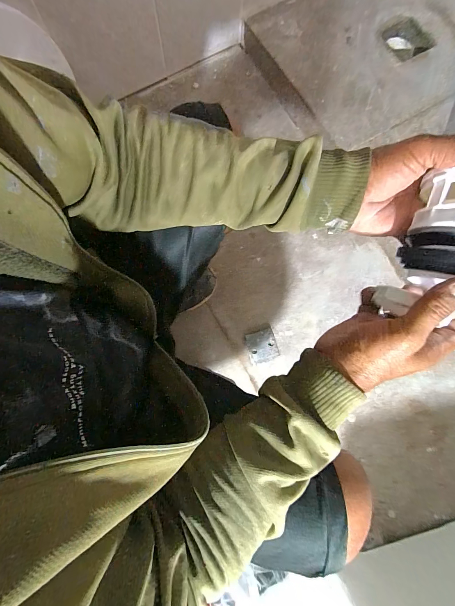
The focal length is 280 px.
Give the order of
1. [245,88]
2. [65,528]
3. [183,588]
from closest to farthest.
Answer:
[65,528], [183,588], [245,88]

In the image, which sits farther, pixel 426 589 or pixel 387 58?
pixel 387 58

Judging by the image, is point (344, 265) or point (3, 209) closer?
point (3, 209)

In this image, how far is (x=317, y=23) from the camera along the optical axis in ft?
2.554

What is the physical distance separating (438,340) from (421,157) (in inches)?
6.62

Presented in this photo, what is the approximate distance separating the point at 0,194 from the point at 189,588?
331 mm

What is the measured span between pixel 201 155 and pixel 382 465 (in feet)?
2.222

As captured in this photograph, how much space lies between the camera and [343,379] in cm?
26.5

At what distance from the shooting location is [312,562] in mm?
302

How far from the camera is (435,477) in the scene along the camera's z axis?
2.005 ft

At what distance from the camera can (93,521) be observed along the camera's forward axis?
0.162 metres

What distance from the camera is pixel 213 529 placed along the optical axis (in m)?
0.250

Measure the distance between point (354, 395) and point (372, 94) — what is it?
0.894 meters

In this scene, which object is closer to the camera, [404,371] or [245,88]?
[404,371]

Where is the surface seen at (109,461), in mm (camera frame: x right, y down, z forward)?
(-80, 107, 186)

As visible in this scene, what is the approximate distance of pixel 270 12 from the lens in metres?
0.794

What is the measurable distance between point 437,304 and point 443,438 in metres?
0.566

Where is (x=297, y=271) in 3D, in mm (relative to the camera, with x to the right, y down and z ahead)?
(184, -84, 768)

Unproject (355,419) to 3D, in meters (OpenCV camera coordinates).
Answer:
(0.273, 0.252, 0.625)

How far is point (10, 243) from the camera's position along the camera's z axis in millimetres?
180

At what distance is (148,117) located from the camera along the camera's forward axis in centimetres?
26.5

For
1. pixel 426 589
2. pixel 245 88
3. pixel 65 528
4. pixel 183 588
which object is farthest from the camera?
pixel 245 88

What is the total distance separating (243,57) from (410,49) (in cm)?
48.9
